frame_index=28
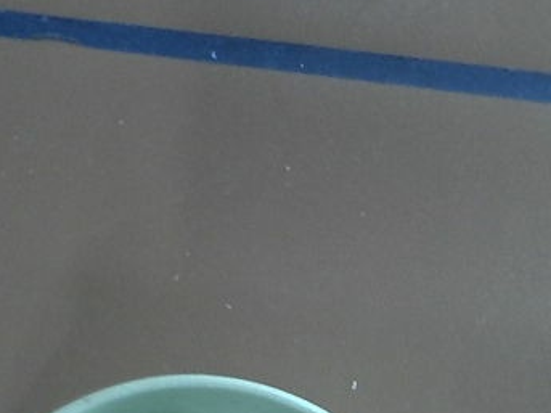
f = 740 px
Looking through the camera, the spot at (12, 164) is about 25.2 cm away.
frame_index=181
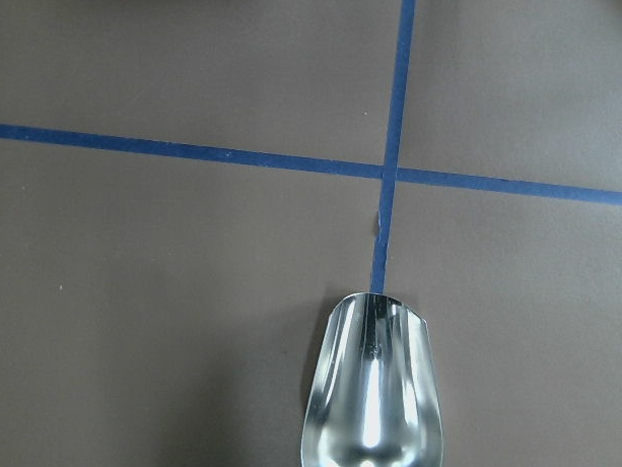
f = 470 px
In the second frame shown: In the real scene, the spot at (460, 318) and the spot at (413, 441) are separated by 9.5 cm, point to point.
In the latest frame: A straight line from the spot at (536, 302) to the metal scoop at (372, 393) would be 14.5 cm long.
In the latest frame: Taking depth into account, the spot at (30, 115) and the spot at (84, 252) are 10.2 cm apart.
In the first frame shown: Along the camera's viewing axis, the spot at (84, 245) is 24.6 cm out.
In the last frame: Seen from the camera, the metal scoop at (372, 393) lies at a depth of 32.8 cm.
